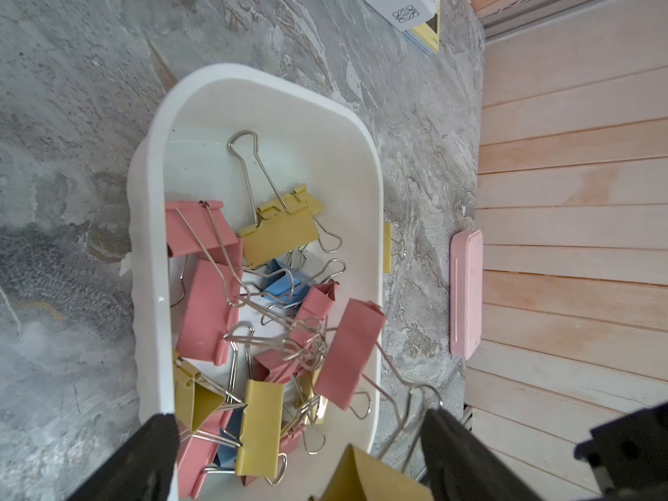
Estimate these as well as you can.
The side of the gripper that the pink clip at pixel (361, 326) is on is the right.
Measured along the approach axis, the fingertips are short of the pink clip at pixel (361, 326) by 7.0 cm.
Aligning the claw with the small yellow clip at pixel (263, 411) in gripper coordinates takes 2.4 cm left and 9.1 cm down.
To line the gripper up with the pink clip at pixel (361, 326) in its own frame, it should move 3.3 cm right and 2.4 cm down.
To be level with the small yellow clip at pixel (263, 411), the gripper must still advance 7.1 cm.
